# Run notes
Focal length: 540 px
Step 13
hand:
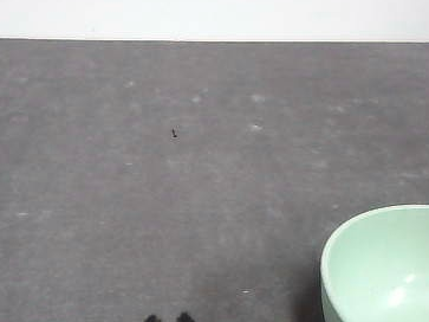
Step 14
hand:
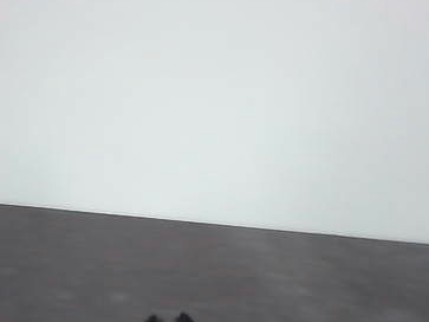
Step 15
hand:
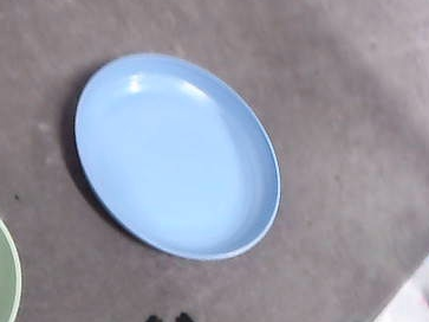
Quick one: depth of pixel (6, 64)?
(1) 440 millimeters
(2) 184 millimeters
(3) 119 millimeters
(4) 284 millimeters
1

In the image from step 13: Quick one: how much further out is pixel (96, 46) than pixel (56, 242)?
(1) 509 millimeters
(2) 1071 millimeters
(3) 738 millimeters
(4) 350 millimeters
4

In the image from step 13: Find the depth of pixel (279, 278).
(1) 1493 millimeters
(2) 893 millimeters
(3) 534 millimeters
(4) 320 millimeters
4

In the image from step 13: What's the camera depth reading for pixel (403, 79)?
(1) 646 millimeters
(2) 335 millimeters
1

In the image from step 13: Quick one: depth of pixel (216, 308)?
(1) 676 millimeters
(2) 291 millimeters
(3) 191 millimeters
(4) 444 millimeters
2

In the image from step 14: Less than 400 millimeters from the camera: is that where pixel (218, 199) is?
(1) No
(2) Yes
1

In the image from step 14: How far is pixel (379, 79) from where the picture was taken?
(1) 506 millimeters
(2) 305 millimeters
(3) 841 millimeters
3

